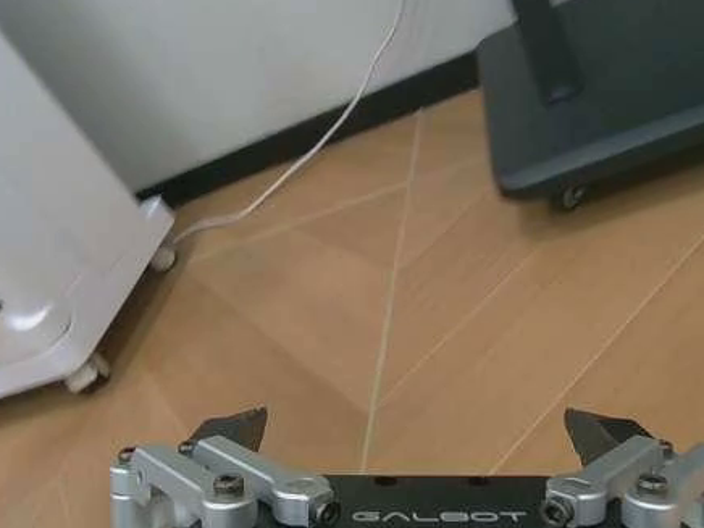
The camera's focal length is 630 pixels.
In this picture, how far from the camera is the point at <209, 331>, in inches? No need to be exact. Around 33 in.
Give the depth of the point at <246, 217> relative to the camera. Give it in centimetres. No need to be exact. Around 106 cm.
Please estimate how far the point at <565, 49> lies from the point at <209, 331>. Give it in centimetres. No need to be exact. Around 54 cm.
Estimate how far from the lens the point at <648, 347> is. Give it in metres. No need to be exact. Around 0.48 m.
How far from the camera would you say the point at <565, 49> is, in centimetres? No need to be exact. Around 64 cm.
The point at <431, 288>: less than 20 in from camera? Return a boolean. False
